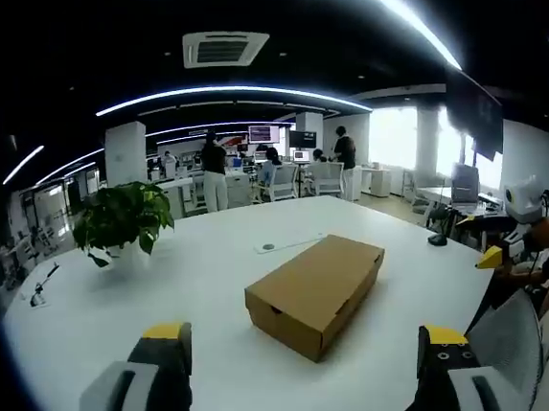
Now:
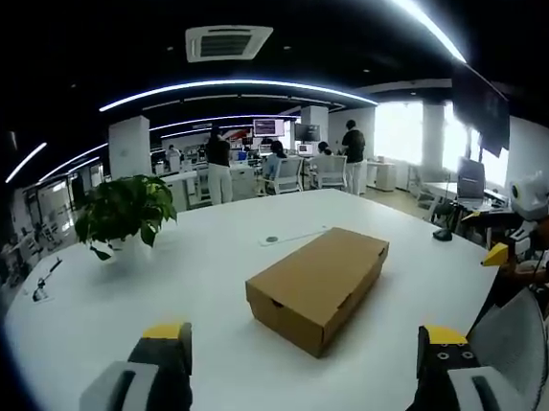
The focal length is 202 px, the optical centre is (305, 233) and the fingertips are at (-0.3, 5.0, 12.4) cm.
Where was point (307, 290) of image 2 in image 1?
[305, 297]
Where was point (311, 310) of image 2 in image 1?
[310, 316]
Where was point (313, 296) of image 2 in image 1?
[311, 302]
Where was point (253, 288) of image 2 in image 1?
[252, 296]
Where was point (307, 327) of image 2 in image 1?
[305, 332]
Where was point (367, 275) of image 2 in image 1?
[363, 281]
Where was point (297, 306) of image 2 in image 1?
[295, 312]
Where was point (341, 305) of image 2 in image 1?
[339, 310]
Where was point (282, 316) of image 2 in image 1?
[280, 322]
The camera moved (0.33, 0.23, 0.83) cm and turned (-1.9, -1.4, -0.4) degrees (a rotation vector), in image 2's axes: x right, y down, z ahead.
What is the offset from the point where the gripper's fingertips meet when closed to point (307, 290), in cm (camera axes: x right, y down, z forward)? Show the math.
Same point in image 1: (305, 297)
Lens distortion: small
Without the rotation = (305, 297) rotated by (1.9, 1.4, 0.4) degrees = (309, 290)
Disparity in x = 309 - 307 = 2 px, too small to triangulate
Depth by eye ~ 30.7 cm
Right of the camera ~ 0.2 cm
Down from the camera ~ 8.9 cm
From the fingertips = (right, down, depth) - fingertips = (0.2, 8.9, 30.7) - (-0.3, 5.0, 12.4) = (0.5, 3.9, 18.3) cm
If I closed now, would that point be between the fingertips? no
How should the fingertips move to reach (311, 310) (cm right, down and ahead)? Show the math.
Same point in image 1: (310, 316)
Lens distortion: small
Without the rotation = (310, 316) rotated by (1.9, 1.4, 0.4) degrees = (314, 308)
Disparity in x = 314 - 311 = 3 px, too small to triangulate
Depth by eye ~ 26.7 cm
Right of the camera ~ 0.9 cm
Down from the camera ~ 10.7 cm
From the fingertips = (right, down, depth) - fingertips = (0.9, 10.7, 26.7) - (-0.3, 5.0, 12.4) = (1.2, 5.7, 14.3) cm
If I closed now, would that point be between the fingertips? no
